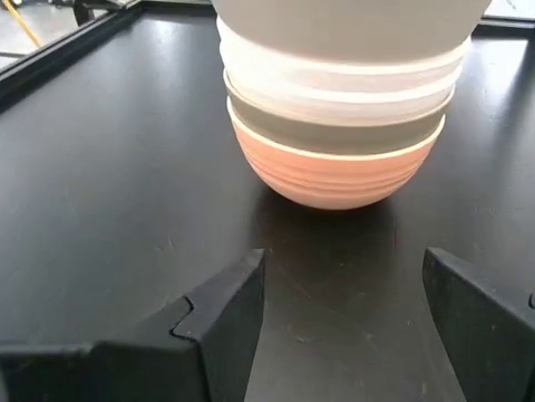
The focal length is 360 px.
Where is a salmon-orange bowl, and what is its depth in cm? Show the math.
Position in the image: (324, 180)
Edge pixels: (243, 151), (418, 166)
Size in pixels = √((418 - 243)² + (166 - 151)²) = 176 px
Real size ≈ 11.1 cm
Depth = focal length × real size / size in pixels = 360 × 11.1 / 176 = 22.7 cm
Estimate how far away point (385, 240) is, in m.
0.27
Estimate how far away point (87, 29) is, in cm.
53.6
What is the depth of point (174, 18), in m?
0.63
